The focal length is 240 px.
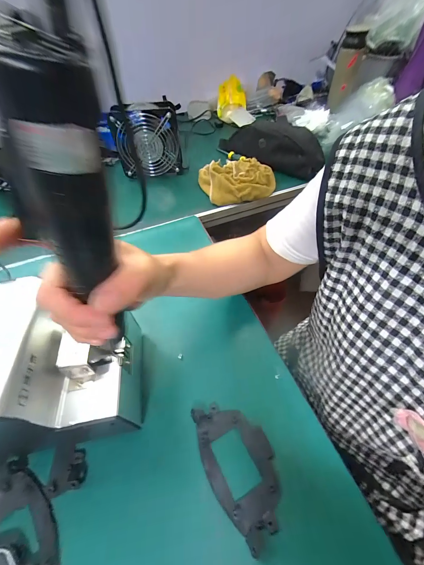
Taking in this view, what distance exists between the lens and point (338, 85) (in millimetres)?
741

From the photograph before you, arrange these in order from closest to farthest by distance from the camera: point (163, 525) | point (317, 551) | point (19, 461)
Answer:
point (317, 551) < point (163, 525) < point (19, 461)

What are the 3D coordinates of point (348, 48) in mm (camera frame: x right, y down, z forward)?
(397, -682, 685)

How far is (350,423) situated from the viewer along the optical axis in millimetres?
295

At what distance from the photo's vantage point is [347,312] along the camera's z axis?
254mm

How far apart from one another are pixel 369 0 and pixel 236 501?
1.286m

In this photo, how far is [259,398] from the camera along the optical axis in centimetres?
30.5

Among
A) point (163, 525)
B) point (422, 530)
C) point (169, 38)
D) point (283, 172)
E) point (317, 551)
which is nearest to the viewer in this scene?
point (317, 551)

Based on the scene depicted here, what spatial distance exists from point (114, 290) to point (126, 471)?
0.731 feet

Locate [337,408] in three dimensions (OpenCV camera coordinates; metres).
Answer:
(0.157, 0.158, 0.303)

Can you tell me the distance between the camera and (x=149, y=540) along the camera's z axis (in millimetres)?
229

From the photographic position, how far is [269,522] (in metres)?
0.225

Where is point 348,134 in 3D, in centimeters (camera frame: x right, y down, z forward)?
(13.2, -14.3, 22.9)

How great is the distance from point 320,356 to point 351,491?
139mm

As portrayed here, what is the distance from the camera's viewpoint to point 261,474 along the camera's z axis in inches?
9.81

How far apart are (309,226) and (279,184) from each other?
0.348 m

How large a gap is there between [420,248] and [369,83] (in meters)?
0.857

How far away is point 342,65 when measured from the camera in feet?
2.334

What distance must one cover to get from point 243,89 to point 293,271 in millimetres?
784

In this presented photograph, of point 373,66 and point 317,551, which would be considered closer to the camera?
point 317,551

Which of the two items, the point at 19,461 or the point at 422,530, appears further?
the point at 422,530

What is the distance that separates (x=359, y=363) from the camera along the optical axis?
0.252 metres

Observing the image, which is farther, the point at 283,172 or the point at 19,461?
the point at 283,172
